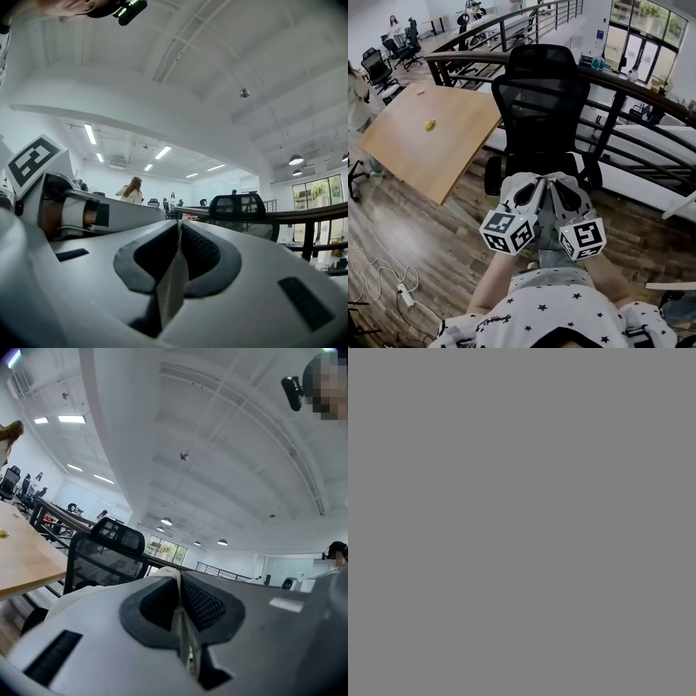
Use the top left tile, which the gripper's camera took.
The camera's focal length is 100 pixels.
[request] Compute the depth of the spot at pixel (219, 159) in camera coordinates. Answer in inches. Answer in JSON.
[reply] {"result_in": 98.9}
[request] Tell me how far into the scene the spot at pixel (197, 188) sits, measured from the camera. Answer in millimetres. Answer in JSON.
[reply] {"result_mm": 5763}
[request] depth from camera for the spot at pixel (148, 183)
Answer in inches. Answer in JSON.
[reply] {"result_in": 229.6}
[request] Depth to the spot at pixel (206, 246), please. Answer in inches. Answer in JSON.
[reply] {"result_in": 2.6}
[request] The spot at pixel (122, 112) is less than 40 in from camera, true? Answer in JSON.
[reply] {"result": false}
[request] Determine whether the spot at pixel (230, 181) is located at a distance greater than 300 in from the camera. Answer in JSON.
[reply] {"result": false}
